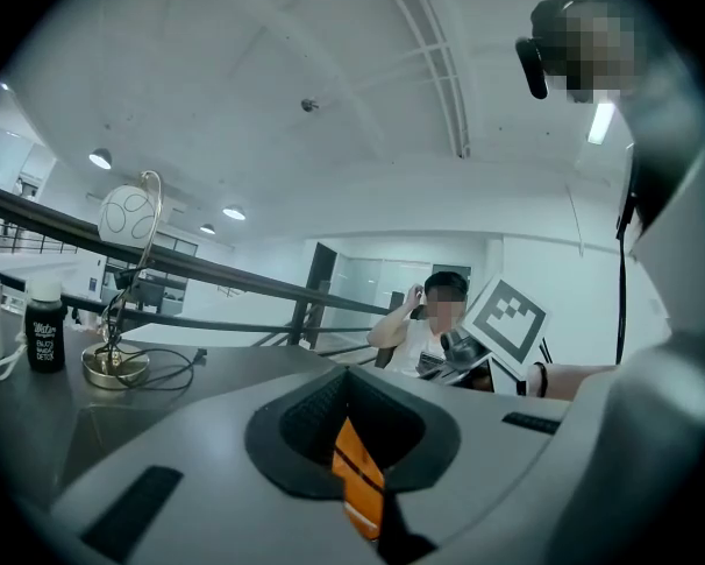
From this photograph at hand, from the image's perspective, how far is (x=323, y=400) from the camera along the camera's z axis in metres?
0.077

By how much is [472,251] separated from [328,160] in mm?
3455

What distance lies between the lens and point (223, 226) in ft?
16.173

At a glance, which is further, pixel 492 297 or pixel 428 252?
pixel 428 252

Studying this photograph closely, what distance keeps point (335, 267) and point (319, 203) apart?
1916 mm

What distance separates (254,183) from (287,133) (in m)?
1.783

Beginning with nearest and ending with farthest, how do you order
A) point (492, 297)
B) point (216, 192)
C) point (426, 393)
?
1. point (426, 393)
2. point (492, 297)
3. point (216, 192)

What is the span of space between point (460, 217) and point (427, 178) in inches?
31.64

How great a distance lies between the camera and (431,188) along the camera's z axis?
88.65 inches

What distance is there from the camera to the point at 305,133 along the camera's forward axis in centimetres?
233.1

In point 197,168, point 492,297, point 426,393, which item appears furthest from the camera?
point 197,168

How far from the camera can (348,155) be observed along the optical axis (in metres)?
2.762

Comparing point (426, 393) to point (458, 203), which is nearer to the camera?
point (426, 393)

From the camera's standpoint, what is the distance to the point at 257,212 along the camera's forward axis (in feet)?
14.757

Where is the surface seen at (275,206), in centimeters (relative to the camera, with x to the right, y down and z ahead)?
(-199.7, -196.8, 411.2)

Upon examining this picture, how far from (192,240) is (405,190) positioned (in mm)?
6624

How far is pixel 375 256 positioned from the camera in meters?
4.558

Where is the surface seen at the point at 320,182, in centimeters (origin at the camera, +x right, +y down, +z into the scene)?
(-67.2, -213.8, 340.6)

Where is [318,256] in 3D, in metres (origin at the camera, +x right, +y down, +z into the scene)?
(-0.852, -0.638, 4.280)

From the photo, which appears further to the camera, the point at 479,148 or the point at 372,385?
the point at 479,148

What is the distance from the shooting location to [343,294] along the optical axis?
196.75 inches

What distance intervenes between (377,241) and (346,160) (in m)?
2.129

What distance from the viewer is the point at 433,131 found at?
6.254 feet
